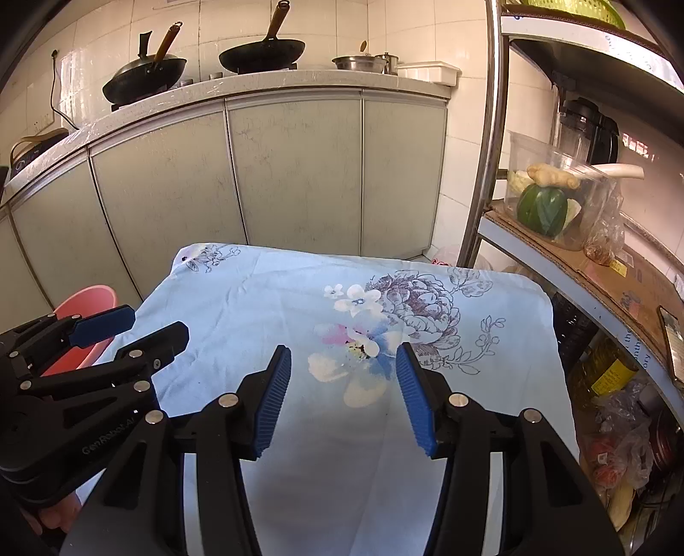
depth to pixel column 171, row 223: 0.60 metres
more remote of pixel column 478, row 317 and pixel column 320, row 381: Pixel column 478, row 317
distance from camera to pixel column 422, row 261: 1.18 metres
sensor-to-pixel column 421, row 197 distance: 0.97 metres
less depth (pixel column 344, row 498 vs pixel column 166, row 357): Pixel column 166, row 357
